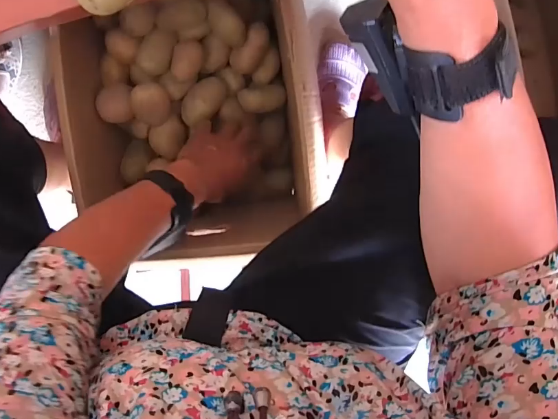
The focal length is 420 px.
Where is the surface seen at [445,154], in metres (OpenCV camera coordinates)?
(0.088, -0.026, 0.209)

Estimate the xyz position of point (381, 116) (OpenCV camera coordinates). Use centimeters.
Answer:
(8.3, -7.1, 32.5)

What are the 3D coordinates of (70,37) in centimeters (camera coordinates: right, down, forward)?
(-25.8, -21.6, 45.5)

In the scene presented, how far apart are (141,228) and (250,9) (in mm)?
349

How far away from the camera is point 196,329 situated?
339 millimetres

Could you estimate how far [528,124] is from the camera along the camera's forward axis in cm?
18.7

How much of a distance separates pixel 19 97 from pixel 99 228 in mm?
513

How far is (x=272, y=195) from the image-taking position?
0.673 metres

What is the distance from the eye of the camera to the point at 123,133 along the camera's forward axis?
0.601 meters

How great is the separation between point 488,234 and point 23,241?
387 mm

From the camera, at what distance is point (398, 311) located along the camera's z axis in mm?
320

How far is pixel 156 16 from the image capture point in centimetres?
50.1

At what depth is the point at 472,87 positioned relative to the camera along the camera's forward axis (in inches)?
6.75

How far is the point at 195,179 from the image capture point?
43.1cm

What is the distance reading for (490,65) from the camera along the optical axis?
0.543ft
